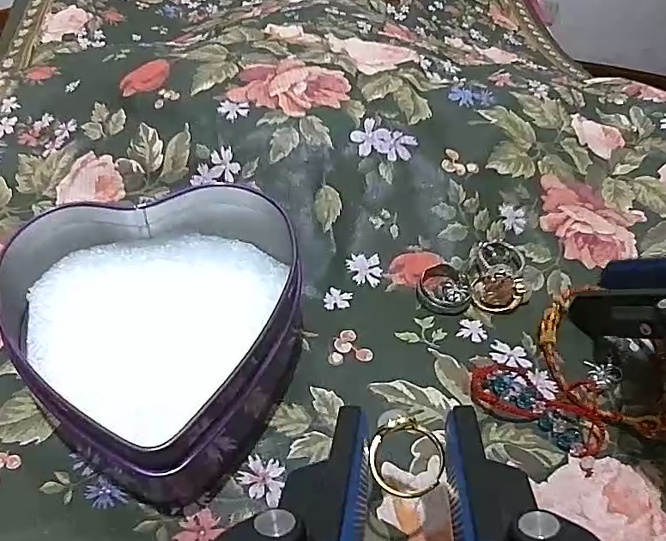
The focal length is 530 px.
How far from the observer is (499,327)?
19.2 centimetres

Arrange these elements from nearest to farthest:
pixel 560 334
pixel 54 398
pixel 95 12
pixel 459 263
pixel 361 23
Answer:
pixel 54 398 → pixel 560 334 → pixel 459 263 → pixel 361 23 → pixel 95 12

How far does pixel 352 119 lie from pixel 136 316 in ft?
0.44

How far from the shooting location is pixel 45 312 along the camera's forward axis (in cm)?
14.9

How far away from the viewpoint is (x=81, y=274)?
0.16 m

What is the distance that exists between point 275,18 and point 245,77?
0.17 metres

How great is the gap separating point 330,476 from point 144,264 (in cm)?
10.5

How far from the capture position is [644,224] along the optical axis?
22.0 cm

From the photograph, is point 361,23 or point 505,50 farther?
point 505,50

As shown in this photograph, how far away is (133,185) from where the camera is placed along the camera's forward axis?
220 millimetres

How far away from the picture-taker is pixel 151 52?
26.7 centimetres

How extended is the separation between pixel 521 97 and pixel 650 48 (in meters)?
2.11

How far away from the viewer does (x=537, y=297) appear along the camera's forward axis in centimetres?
20.4

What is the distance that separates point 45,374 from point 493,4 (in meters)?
0.78

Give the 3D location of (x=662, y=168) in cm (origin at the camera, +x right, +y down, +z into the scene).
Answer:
(17.2, -5.7, 23.7)

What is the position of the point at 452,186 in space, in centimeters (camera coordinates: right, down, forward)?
(5.1, -3.7, 22.3)

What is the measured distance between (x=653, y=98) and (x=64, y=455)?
14.40 inches

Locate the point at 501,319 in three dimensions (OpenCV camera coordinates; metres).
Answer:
(0.065, 0.019, 0.195)

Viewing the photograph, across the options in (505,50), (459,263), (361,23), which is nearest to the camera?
(459,263)

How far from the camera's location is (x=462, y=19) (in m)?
0.65

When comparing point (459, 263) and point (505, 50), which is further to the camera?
point (505, 50)

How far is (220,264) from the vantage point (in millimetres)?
171

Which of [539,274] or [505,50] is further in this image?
[505,50]
